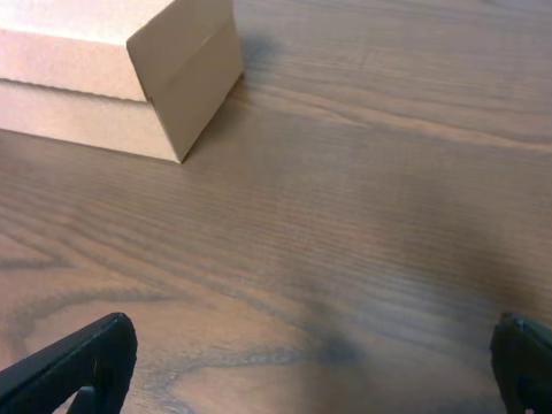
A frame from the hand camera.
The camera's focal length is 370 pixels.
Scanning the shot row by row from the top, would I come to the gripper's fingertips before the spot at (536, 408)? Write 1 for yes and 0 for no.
1
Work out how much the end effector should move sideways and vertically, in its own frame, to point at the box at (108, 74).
left 12.5 centimeters, up 5.0 centimeters
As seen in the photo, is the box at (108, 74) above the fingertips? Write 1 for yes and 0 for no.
1
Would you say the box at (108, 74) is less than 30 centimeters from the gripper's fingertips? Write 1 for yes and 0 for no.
1
